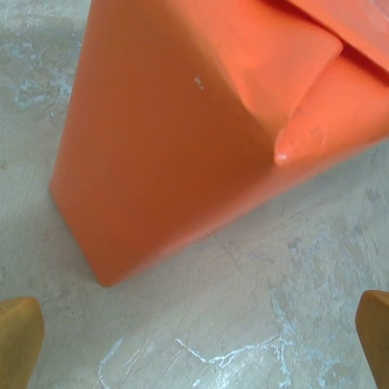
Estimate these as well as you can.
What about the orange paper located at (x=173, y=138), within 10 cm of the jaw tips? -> Yes
